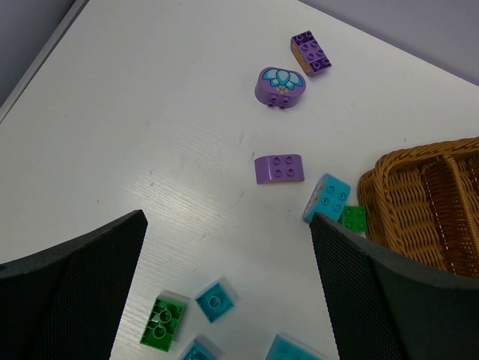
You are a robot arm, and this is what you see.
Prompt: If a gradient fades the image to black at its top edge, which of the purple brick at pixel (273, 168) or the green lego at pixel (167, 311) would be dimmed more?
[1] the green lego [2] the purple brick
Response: [2] the purple brick

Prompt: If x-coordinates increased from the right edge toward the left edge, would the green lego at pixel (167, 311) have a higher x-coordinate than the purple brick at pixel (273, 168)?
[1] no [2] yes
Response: [2] yes

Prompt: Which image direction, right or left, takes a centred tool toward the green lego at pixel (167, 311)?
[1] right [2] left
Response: [2] left

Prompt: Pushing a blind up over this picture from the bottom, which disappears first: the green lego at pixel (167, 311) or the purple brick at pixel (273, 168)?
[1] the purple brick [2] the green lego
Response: [2] the green lego

